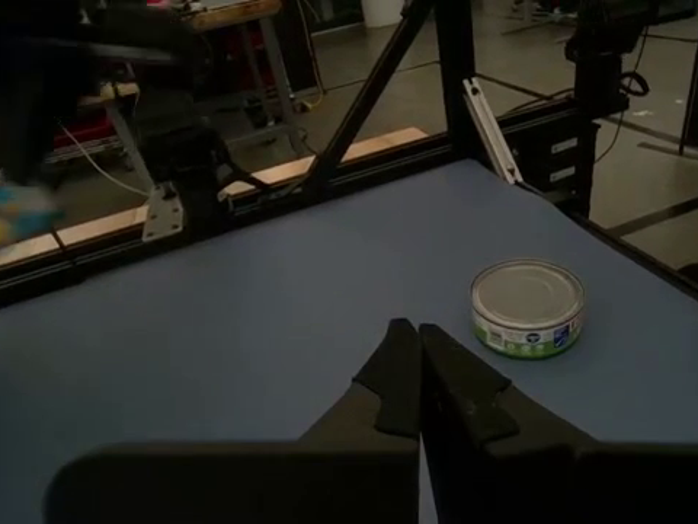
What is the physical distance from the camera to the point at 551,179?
2.315 ft

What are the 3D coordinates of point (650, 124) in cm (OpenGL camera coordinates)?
(188.1, 85.8, -279.4)

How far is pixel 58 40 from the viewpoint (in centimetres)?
28.2

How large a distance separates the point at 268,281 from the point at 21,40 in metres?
0.284

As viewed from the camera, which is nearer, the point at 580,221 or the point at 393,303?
the point at 393,303

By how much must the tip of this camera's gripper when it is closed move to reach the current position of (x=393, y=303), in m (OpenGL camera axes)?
(0.023, -0.017, -0.316)

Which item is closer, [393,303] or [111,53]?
[111,53]

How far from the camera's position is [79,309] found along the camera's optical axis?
0.534 meters

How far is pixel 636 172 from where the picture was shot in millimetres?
2340

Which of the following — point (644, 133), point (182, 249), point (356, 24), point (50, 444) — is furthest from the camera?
point (356, 24)

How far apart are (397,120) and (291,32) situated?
1532mm

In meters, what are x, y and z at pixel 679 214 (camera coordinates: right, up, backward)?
(1.454, 0.208, -1.958)

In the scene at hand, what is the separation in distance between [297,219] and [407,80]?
3766mm

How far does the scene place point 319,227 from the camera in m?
0.575

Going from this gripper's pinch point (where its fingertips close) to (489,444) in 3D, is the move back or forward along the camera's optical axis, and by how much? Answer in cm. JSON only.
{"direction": "back", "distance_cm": 5.0}

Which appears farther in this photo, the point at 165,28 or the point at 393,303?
the point at 393,303

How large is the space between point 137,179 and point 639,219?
2.932m

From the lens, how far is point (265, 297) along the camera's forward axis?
1.565 feet

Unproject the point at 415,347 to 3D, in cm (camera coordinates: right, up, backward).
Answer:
(1.3, -1.6, -9.1)

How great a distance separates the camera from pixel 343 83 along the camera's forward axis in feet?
14.074

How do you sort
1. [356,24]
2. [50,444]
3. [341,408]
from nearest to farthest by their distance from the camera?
1. [341,408]
2. [50,444]
3. [356,24]

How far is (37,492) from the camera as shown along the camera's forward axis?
338 mm

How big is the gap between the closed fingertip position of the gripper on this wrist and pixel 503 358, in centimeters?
26.0

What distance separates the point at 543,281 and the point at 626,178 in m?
2.388

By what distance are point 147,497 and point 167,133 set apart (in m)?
0.565

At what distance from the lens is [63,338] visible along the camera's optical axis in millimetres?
491

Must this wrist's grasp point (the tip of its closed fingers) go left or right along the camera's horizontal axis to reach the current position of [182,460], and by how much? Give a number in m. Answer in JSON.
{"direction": "left", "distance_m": 0.030}
